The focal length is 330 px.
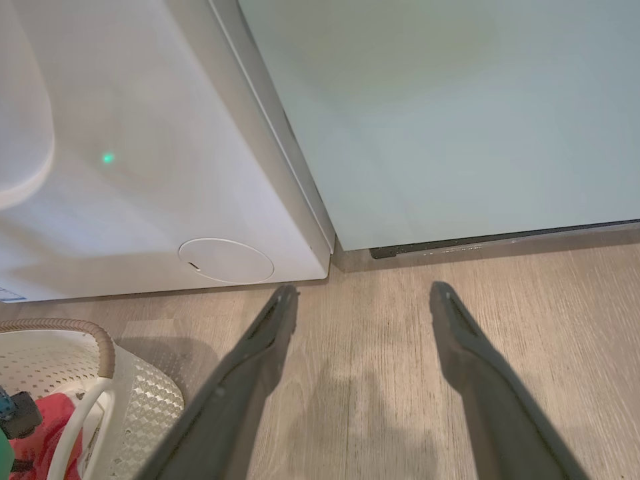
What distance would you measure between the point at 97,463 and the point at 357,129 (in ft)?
1.13

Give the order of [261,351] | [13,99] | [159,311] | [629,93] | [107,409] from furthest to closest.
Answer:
1. [159,311]
2. [107,409]
3. [13,99]
4. [629,93]
5. [261,351]

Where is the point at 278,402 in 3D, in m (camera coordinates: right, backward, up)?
(-0.048, -0.392, -0.191)

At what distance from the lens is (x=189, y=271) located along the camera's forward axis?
0.44 m

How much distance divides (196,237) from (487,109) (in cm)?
30.5

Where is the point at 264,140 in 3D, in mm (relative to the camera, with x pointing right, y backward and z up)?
(-42, -261, 77)

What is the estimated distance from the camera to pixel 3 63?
23.1 centimetres

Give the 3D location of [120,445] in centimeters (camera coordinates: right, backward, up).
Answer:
(-18.2, -31.4, -18.8)

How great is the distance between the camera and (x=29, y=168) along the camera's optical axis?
1.033ft

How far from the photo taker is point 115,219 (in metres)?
0.35

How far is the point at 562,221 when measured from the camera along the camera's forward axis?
0.31m

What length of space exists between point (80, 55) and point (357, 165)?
0.19m

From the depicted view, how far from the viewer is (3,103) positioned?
10.31 inches

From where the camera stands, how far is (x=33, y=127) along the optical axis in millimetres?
276

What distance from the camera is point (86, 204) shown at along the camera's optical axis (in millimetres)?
334

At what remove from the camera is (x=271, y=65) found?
0.20 metres

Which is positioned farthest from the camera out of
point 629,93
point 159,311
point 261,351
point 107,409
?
point 159,311

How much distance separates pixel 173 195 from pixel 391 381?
0.30 metres

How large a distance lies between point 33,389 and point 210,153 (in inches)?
17.09

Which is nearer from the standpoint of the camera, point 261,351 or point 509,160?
point 261,351

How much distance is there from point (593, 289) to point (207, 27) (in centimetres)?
46.2

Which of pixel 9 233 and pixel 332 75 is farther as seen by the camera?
pixel 9 233

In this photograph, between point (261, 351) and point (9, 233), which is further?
point (9, 233)
